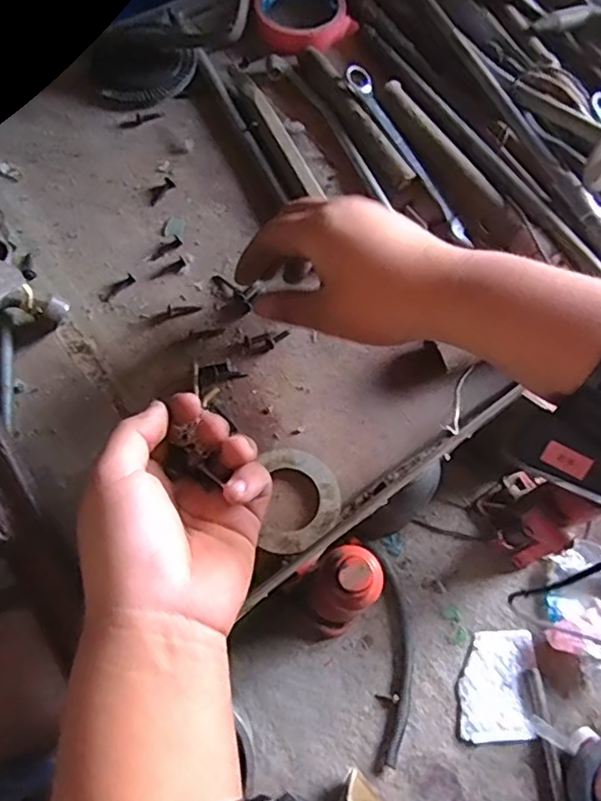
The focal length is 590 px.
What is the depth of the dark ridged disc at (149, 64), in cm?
53.7
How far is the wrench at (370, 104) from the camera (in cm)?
50.8
